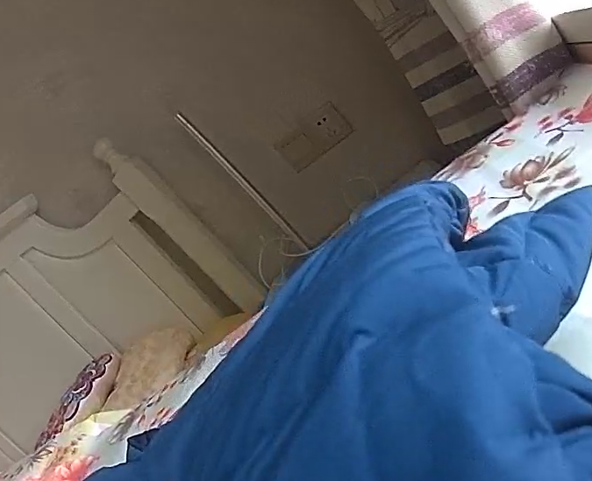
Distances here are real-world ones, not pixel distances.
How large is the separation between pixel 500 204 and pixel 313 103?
895 mm

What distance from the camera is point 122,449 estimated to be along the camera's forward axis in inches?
23.53

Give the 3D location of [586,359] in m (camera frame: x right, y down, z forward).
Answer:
(0.129, 0.045, 0.211)

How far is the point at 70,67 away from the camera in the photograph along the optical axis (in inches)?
48.87

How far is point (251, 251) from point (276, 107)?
365mm

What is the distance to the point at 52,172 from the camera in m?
1.331

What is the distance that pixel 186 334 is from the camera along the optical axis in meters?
1.366

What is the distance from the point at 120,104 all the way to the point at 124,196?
0.233 metres

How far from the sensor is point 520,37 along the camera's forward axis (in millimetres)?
519

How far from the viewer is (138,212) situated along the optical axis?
1.318m

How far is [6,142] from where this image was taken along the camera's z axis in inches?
51.60

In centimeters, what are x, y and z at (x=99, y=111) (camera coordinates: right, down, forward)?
(-47.6, -34.0, 127.5)

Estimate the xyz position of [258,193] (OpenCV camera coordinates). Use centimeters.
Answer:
(-8.9, -11.5, 130.8)

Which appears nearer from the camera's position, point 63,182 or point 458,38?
point 458,38

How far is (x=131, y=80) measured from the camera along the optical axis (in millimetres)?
1246

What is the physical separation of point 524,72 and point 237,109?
0.822 m

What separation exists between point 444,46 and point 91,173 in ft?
2.961

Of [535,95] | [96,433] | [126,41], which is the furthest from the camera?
[126,41]

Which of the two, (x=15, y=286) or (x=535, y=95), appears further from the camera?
(x=15, y=286)

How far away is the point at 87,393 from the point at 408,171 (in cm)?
91.9

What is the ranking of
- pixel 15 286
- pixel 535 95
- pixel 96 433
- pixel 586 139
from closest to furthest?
1. pixel 586 139
2. pixel 535 95
3. pixel 96 433
4. pixel 15 286

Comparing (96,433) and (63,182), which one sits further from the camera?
(63,182)

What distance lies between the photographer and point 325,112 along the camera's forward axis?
1249 millimetres
